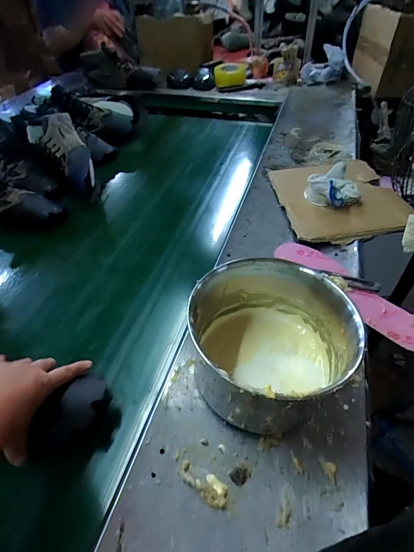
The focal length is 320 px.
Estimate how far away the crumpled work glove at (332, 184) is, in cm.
61.9
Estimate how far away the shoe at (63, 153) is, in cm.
81.9
